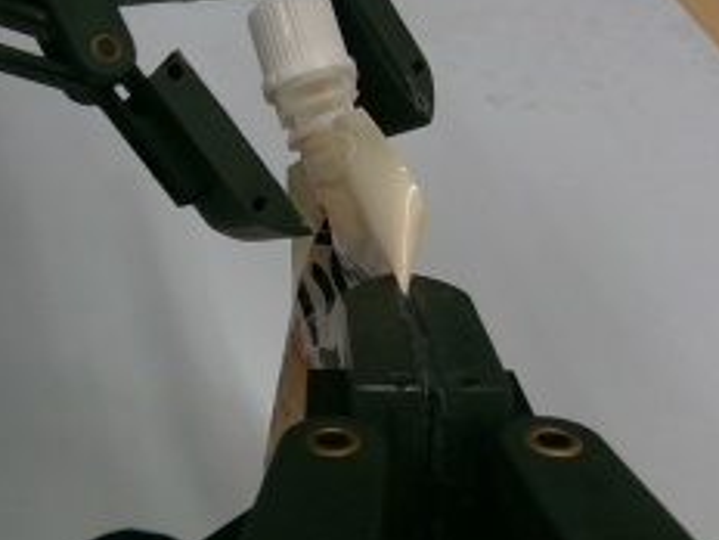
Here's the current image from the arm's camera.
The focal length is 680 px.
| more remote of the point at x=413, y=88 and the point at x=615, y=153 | The point at x=615, y=153 |
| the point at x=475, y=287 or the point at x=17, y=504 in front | The point at x=17, y=504 |
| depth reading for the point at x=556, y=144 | 38.9 centimeters |
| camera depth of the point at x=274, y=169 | 35.1 centimeters |
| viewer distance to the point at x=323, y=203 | 11.6 centimeters |
